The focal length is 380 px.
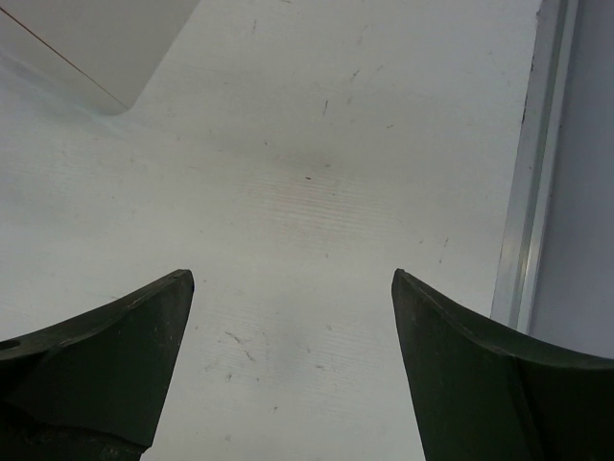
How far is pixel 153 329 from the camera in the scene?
4.44 inches

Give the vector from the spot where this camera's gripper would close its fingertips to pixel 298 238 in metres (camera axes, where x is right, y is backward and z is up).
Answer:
(-0.002, -0.202, 0.014)

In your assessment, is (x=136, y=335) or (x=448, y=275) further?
(x=448, y=275)

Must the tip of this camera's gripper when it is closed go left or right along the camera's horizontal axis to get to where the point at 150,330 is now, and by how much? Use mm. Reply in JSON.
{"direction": "left", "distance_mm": 40}

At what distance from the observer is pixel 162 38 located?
1.113 ft

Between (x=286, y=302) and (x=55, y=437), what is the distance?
0.279 metres

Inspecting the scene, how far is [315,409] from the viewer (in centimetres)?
34.6

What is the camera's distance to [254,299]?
34.9 centimetres

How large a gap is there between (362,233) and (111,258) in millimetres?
235

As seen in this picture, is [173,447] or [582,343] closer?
[582,343]

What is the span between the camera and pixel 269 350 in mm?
347

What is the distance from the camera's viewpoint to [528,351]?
72 mm

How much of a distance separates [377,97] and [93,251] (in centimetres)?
30.4

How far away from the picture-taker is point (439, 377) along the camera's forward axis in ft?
0.316

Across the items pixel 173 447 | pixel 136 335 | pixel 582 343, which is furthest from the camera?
pixel 173 447

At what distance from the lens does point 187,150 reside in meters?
0.352

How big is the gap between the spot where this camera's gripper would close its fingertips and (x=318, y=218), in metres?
0.206

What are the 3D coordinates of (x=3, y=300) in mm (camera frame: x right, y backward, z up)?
(-282, -345, -59)

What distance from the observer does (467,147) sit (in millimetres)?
356

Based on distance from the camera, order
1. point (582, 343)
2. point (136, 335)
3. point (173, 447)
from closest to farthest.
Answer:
point (136, 335) → point (582, 343) → point (173, 447)

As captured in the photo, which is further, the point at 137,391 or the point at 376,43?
the point at 376,43

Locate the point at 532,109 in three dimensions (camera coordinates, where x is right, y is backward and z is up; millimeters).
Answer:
(221, -364, 124)

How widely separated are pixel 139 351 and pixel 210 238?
0.252 metres

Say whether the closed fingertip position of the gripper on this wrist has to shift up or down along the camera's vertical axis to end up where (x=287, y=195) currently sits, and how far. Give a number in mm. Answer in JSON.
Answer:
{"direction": "up", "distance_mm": 55}

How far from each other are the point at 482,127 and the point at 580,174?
102 mm

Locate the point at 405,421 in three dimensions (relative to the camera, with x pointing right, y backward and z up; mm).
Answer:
(91, -347, -172)

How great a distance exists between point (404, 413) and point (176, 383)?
21.3 centimetres
